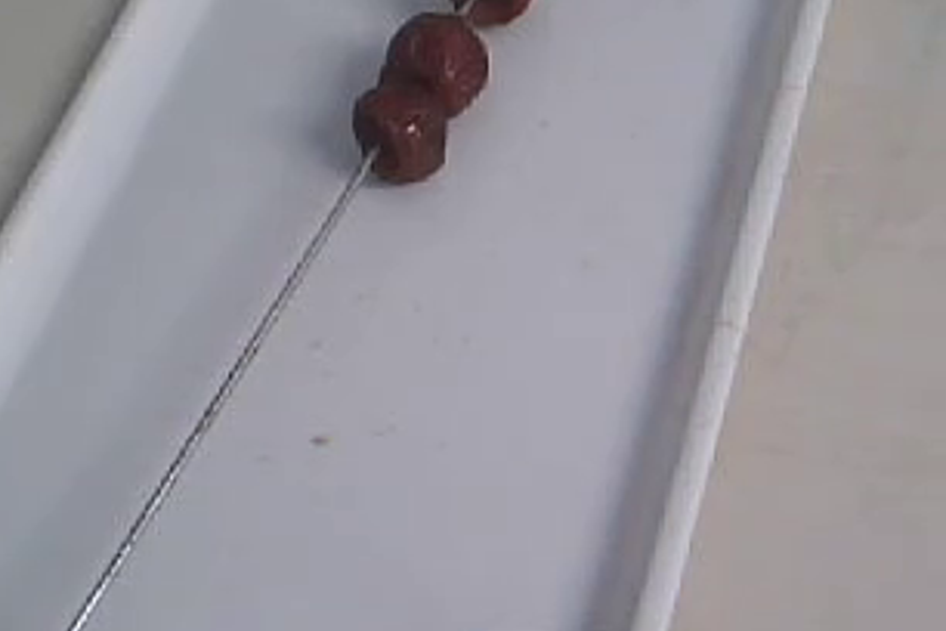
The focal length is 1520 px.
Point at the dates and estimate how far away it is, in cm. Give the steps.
Position in the image: (440, 60)
Endpoints: (396, 37), (488, 81)
Span in pixels = √((488 - 396)² + (81 - 37)²) = 102 px
True span ≈ 2.5 cm
Depth = focal length × true span / span in pixels = 1520 × 2.5 / 102 = 37.3 cm
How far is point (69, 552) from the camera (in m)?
0.344
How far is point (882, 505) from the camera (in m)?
0.312
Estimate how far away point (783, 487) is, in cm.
31.8
